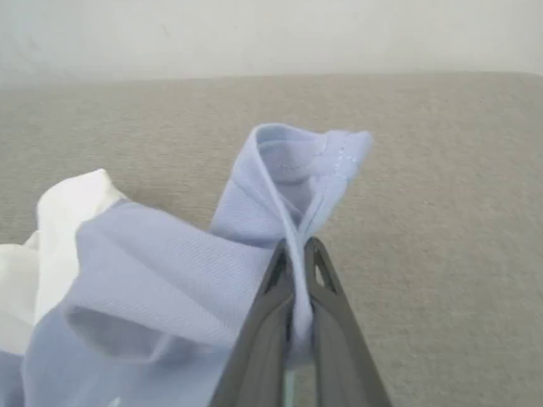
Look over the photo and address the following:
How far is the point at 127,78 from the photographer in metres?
0.555

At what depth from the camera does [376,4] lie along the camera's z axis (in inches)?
16.35

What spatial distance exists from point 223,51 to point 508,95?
403mm

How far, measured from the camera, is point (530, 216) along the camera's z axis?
24.1cm

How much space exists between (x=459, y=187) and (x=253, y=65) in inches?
15.08

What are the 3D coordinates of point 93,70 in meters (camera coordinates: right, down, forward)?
(-0.299, -0.224, 0.548)

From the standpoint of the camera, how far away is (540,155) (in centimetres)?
27.6

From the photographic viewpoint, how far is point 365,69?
19.74 inches

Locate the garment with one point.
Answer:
(165, 276)

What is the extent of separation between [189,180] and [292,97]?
15.6cm

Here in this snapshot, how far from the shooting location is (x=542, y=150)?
28.0cm

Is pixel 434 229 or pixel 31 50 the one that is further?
pixel 31 50

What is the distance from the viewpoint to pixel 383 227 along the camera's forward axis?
0.817ft

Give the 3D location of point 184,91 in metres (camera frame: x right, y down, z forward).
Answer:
(-0.106, -0.138, 0.394)

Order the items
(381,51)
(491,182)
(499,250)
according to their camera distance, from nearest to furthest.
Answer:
(499,250), (491,182), (381,51)

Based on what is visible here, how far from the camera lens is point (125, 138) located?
0.345 m

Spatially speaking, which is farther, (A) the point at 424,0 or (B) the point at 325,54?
(B) the point at 325,54

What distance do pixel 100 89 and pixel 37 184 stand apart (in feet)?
0.536
